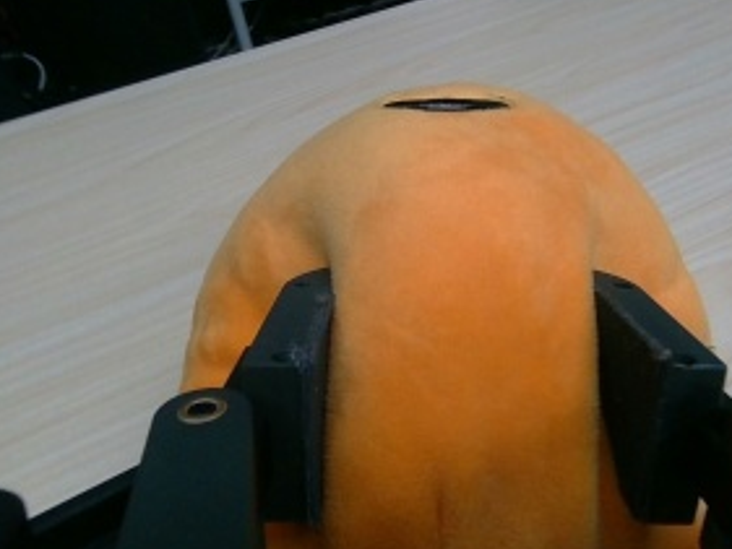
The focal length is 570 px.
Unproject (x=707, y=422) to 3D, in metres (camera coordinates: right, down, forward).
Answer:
(0.044, 0.019, 0.070)

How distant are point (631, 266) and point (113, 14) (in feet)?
5.609

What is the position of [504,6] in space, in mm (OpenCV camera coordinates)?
(107, -207, 427)

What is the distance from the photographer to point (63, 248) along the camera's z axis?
28.4cm

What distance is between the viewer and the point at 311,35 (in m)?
0.435

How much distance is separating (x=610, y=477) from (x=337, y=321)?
0.047m

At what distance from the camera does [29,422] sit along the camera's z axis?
0.694ft

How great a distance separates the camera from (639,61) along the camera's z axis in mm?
337

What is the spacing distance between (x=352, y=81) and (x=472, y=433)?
1.072 feet

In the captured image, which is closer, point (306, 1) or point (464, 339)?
point (464, 339)

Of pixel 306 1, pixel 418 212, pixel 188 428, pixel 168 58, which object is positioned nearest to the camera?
pixel 188 428

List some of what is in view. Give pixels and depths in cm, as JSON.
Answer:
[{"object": "plush toy", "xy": [467, 352], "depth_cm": 7.9}]

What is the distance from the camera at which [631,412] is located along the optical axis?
0.077 m

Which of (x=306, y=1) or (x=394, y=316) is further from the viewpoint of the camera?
(x=306, y=1)

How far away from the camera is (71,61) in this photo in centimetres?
155.0

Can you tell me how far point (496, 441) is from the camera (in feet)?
0.254

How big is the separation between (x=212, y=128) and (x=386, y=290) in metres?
0.299

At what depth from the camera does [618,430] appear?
0.265ft
